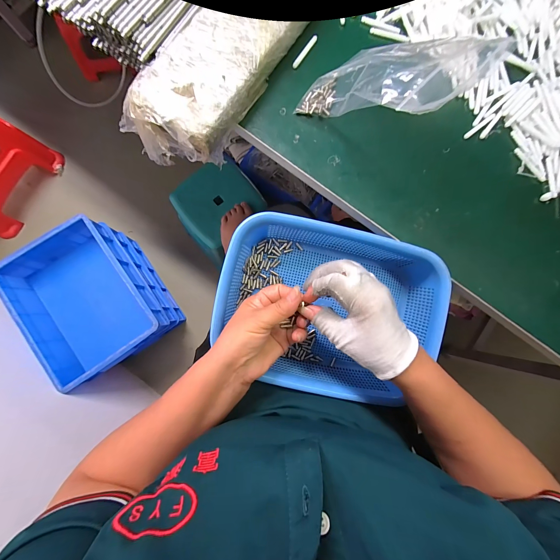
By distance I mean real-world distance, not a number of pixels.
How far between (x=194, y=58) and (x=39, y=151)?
1.13 metres

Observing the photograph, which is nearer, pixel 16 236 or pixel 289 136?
pixel 289 136

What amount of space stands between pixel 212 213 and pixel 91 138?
808mm

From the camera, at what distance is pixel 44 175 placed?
106.4 cm

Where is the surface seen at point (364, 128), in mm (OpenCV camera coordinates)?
(118, -211, 359)

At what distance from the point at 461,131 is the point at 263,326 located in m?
0.39

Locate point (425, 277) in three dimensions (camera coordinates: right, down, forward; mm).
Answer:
(202, -4, 357)

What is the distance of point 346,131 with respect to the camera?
357 mm

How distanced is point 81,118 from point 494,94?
1431 millimetres

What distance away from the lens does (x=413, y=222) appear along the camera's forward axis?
346 mm

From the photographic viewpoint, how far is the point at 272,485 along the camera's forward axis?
0.17 m

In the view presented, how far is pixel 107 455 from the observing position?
268 mm

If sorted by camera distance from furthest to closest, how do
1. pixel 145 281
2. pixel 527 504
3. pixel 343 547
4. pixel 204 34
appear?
pixel 145 281 → pixel 204 34 → pixel 527 504 → pixel 343 547

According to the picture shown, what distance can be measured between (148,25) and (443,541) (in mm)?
572

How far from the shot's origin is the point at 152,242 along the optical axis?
111.4cm

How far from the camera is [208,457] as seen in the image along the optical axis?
19.3 cm

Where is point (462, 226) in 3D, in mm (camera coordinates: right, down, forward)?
(247, -72, 350)

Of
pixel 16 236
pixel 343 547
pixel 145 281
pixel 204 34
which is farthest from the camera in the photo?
pixel 16 236

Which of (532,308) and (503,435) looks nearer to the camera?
(503,435)

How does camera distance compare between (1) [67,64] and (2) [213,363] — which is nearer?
(2) [213,363]

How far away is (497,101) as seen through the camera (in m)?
0.37

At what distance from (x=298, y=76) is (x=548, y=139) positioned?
36.1 cm

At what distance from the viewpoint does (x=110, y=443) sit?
27.7cm
